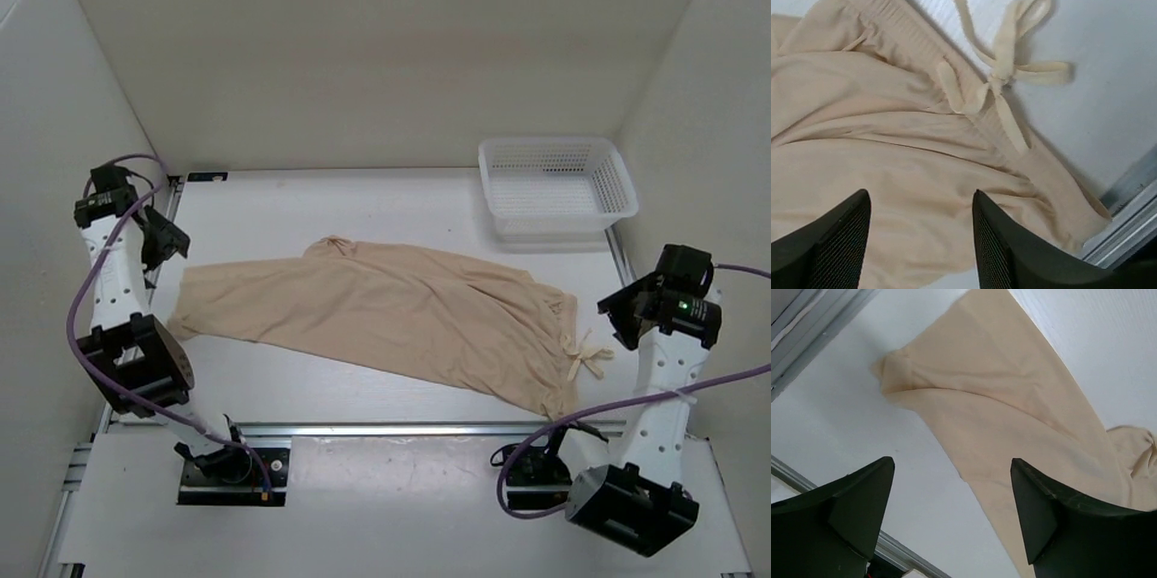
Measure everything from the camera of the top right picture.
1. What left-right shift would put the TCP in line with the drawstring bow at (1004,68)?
63 mm right
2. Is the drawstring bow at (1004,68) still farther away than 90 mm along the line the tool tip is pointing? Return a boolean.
true
